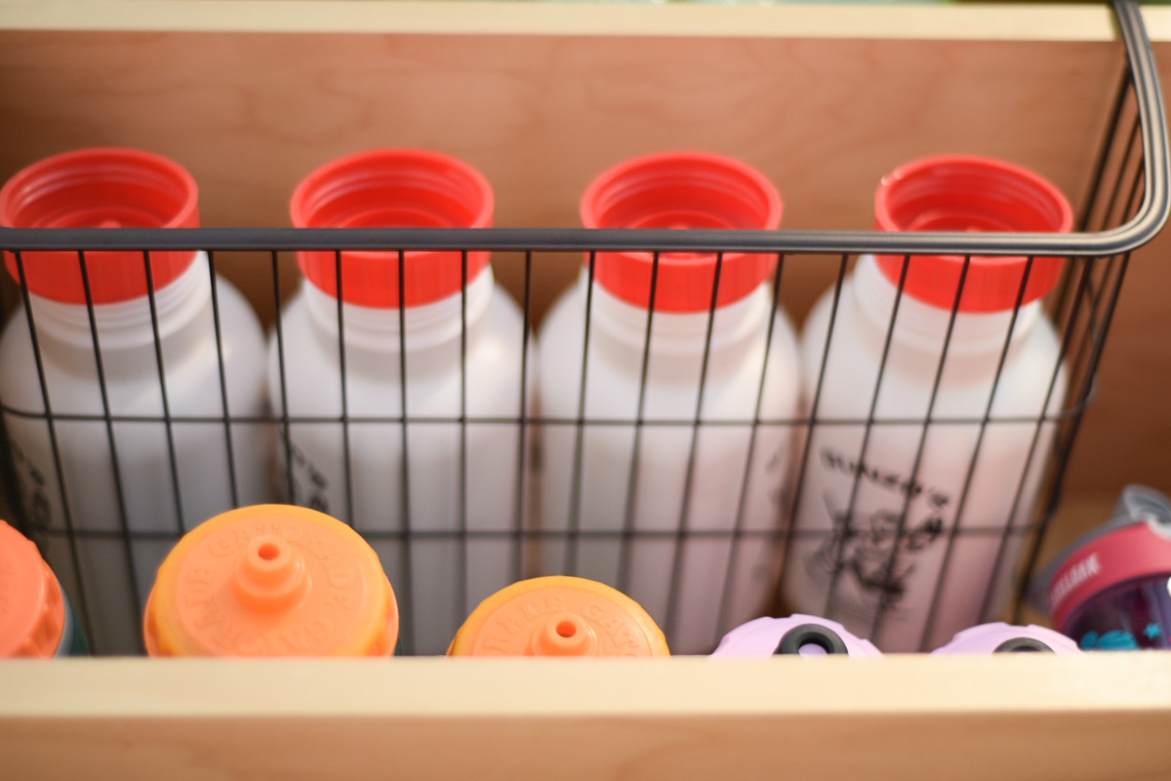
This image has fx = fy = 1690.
1. Roughly how long would you say the orange squeeze cap at (x=271, y=589) is? Tell me briefly.
I'd put the orange squeeze cap at (x=271, y=589) at 0.058 m.
2. how far away is the white plastic bottle at (x=427, y=386) from the camera in this shot
Tell me briefly.
Looks like 0.496 m.
3. The red screw-on lid at (x=393, y=207) — how wide is it in reality? Tell me briefly.
Around 0.059 m, I'd say.
4. Planning a pinch grasp: is the white plastic bottle at (x=427, y=386) narrower than the 0.1 m finger gap?
Yes
